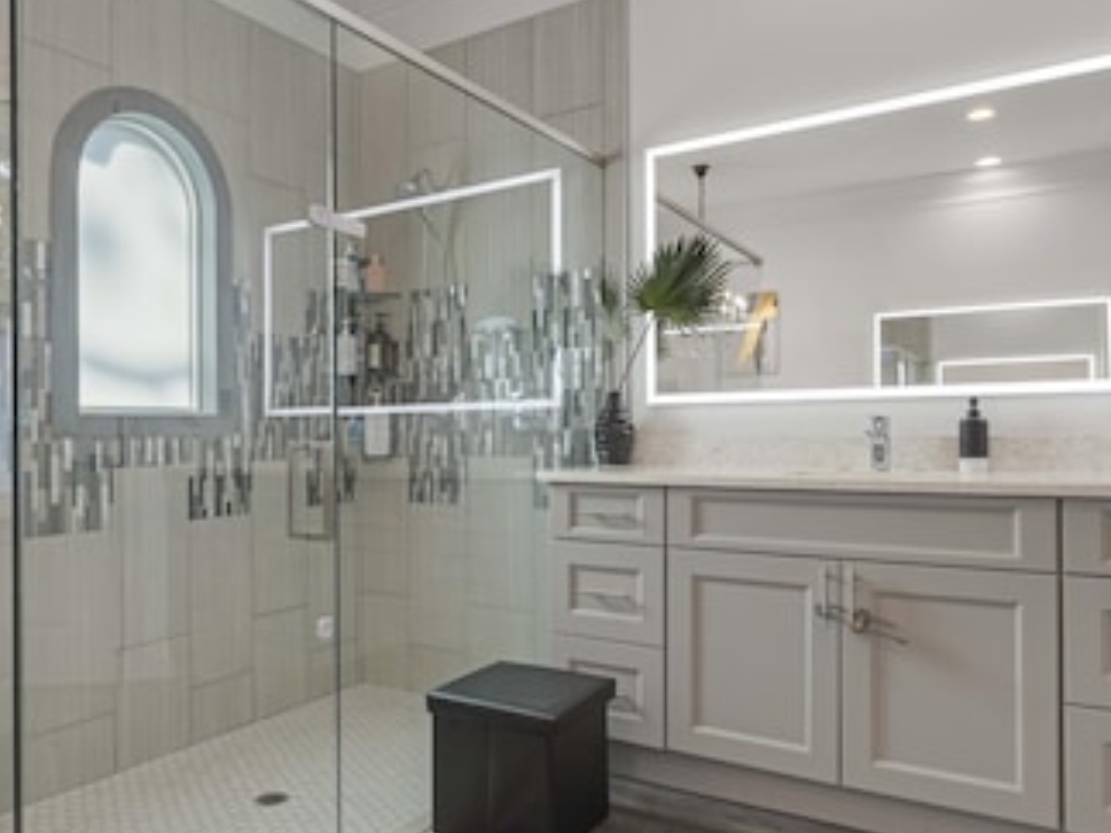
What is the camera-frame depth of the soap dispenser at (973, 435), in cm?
257.6
